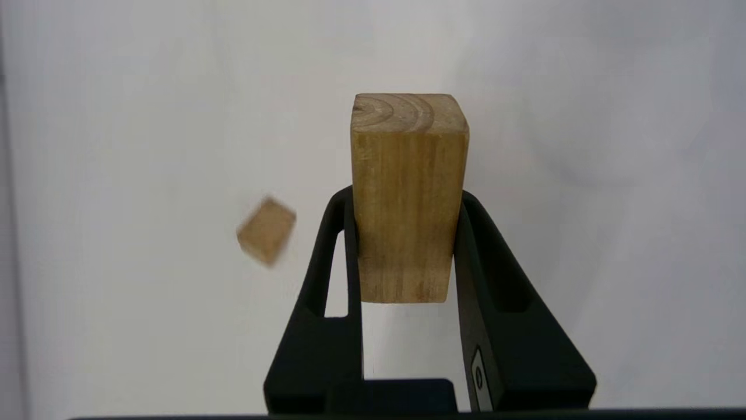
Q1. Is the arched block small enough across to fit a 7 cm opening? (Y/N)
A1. Y

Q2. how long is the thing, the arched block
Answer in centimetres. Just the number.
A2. 6.5

